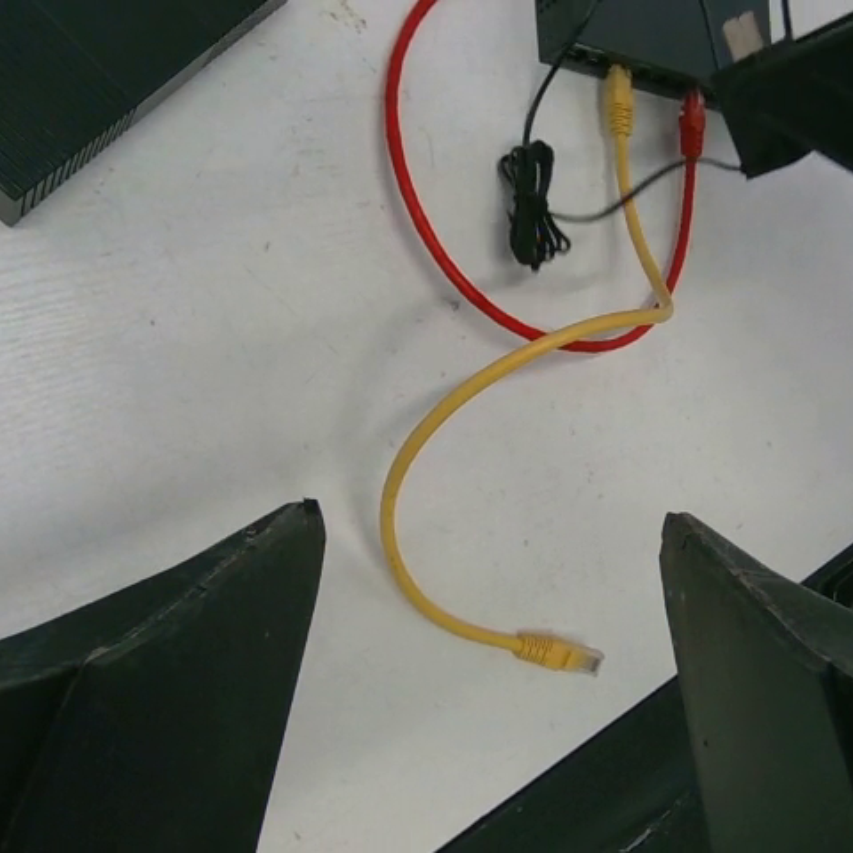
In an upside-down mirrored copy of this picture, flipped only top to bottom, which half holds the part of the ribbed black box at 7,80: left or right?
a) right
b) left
b
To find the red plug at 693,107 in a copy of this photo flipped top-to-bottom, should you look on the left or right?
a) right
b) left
a
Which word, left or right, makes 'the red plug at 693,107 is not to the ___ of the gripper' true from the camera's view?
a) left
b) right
a
